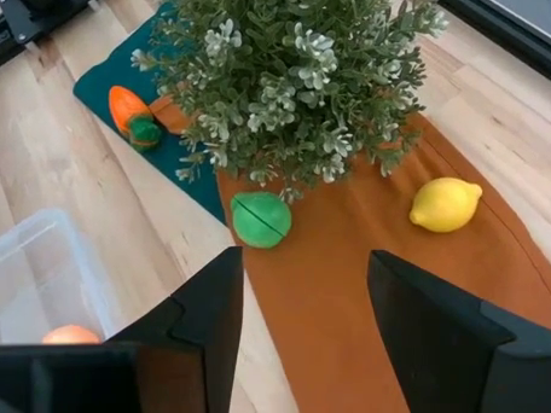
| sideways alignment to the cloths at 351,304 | right 0.063 m |
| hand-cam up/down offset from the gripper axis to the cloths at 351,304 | down 0.140 m |
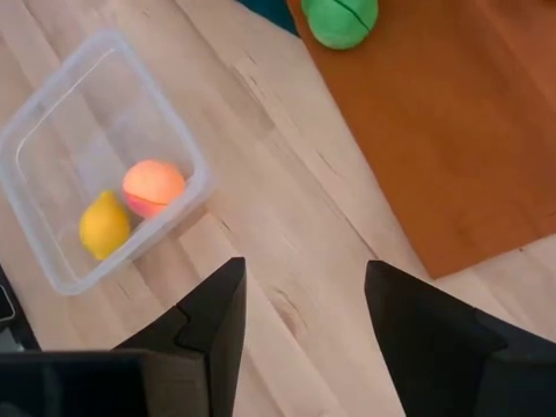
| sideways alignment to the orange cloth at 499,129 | right 0.154 m |
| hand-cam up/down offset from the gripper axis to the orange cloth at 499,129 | up 0.019 m |
